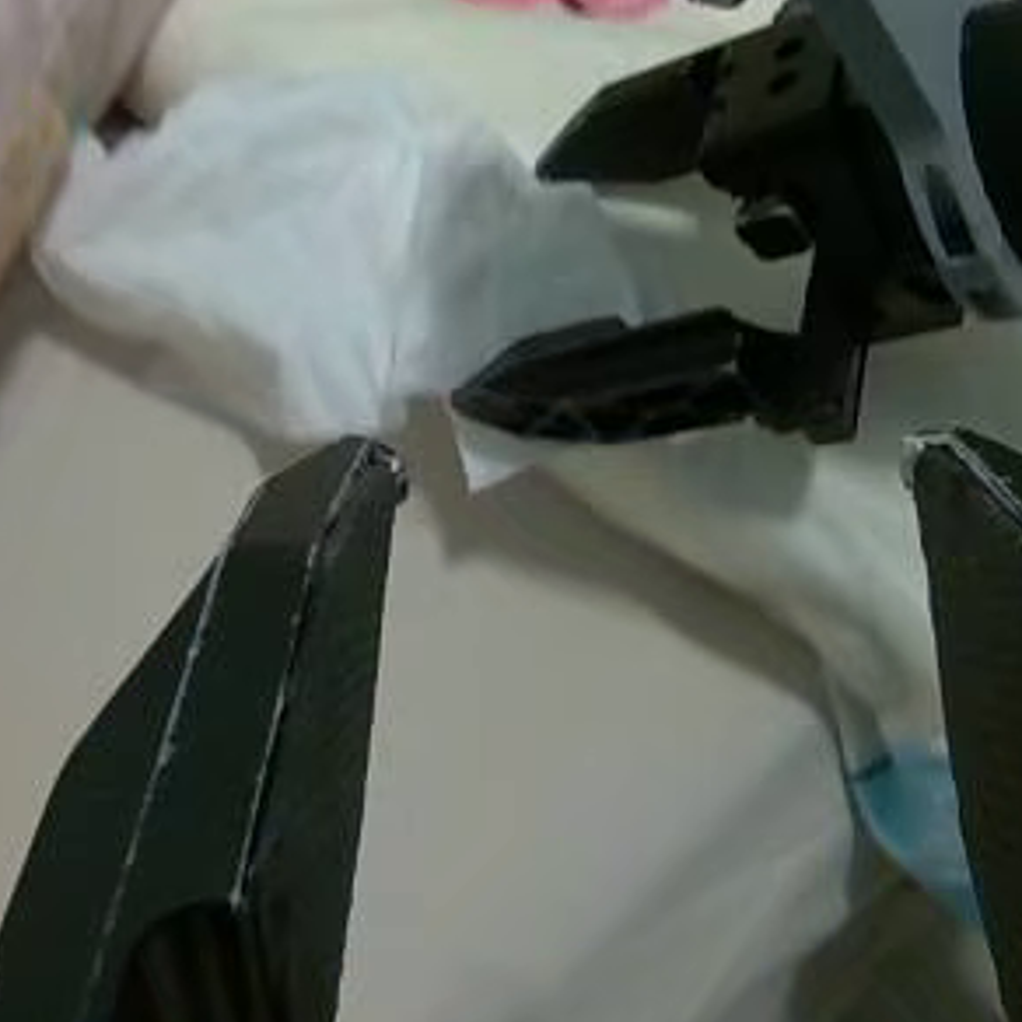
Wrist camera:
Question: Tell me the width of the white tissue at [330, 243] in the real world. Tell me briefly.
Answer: 10.2 centimeters or so.

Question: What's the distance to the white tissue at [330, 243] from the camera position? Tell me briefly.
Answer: 32.7 centimeters from the camera.

